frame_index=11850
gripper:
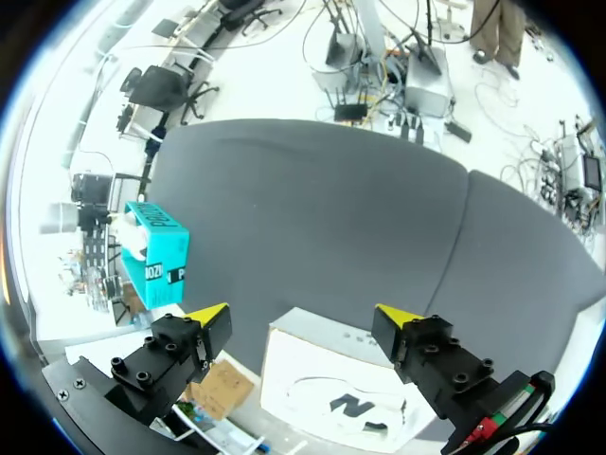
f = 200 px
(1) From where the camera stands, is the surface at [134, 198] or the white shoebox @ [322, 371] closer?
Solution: Between the surface at [134, 198] and the white shoebox @ [322, 371], the lens is nearest to the white shoebox @ [322, 371].
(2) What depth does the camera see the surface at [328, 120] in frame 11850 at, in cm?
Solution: The surface at [328, 120] in frame 11850 appears at a camera distance of 107.9cm.
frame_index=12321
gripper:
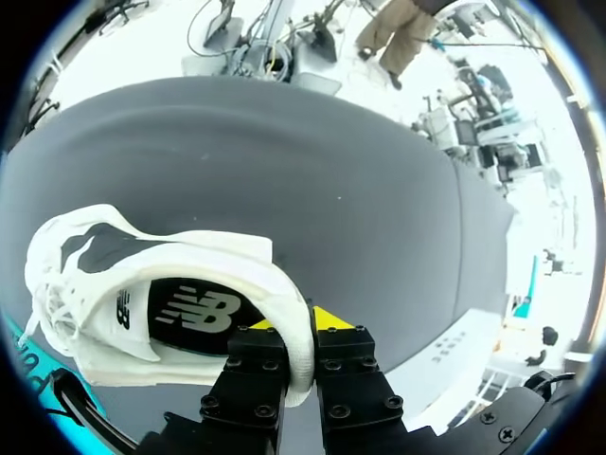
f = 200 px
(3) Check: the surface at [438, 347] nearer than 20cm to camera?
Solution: Nope.
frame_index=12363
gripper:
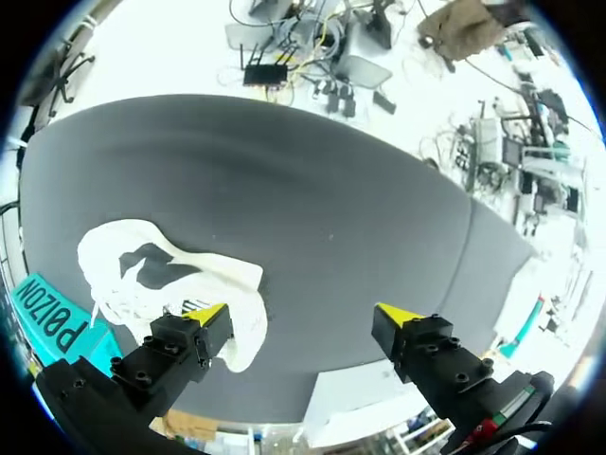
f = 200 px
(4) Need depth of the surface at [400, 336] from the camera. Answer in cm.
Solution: From the lens, the surface at [400, 336] is about 7.0cm away.
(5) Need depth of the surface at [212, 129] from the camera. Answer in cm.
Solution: The surface at [212, 129] lies at roughly 19.4cm from the camera.
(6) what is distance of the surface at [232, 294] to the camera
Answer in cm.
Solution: The image puts the surface at [232, 294] at a depth of 18.8cm.
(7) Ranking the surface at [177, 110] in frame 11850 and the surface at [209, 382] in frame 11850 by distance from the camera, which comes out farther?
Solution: Seen from the camera, of the surface at [177, 110] in frame 11850 and the surface at [209, 382] in frame 11850 the further one is the surface at [177, 110] in frame 11850.
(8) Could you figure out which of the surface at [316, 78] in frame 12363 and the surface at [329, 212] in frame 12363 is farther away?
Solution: Of the surface at [316, 78] in frame 12363 and the surface at [329, 212] in frame 12363, the one with the larger depth is the surface at [316, 78] in frame 12363.
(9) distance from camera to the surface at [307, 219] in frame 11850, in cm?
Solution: The distance between the camera and the surface at [307, 219] in frame 11850 comes out to 41.8cm.
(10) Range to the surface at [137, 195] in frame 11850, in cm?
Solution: Seen from the camera, the surface at [137, 195] in frame 11850 lies at a depth of 233.0cm.
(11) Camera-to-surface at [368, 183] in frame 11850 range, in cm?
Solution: The distance between the camera and the surface at [368, 183] in frame 11850 comes out to 36.5cm.
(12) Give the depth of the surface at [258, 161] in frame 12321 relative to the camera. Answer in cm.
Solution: From the lens, the surface at [258, 161] in frame 12321 is about 18.3cm away.
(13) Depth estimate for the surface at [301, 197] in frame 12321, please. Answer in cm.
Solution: The distance between the camera and the surface at [301, 197] in frame 12321 comes out to 19.9cm.
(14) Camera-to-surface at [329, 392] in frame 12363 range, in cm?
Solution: Seen from the camera, the surface at [329, 392] in frame 12363 lies at a depth of 27.3cm.
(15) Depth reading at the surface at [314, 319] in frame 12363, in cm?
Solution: The image puts the surface at [314, 319] in frame 12363 at a depth of 28.3cm.
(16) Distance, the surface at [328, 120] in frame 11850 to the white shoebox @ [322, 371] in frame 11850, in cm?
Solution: Straight-line distance, the surface at [328, 120] in frame 11850 to the white shoebox @ [322, 371] in frame 11850: 122.6cm.
